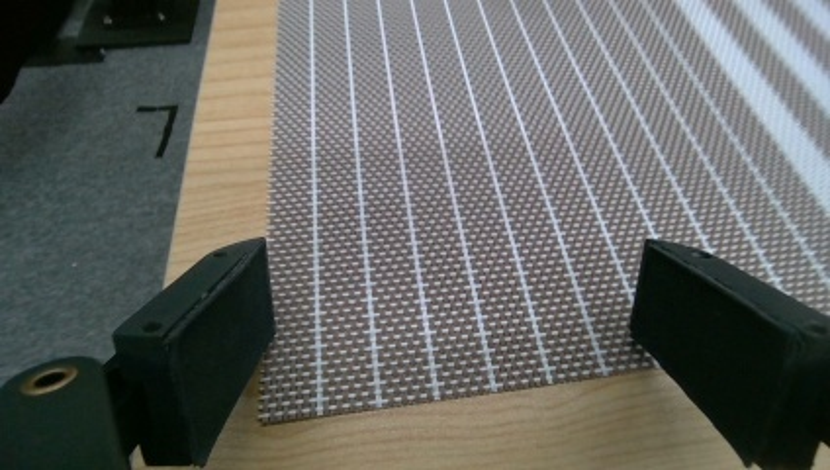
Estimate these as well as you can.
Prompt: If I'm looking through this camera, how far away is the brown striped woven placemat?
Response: 4.7 in

